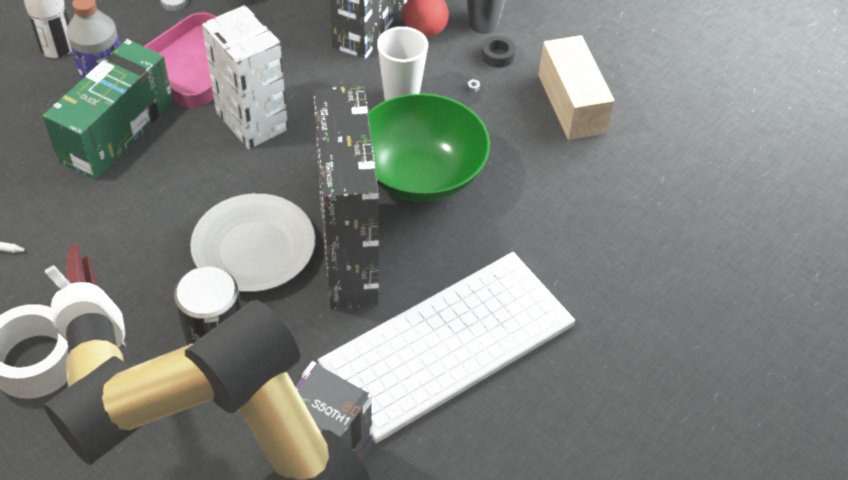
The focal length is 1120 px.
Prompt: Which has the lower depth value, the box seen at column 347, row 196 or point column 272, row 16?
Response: the box seen at column 347, row 196

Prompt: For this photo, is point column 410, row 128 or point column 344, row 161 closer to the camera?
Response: point column 344, row 161

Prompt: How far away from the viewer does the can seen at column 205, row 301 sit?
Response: 130 cm

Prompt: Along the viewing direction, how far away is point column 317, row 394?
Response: 121 cm

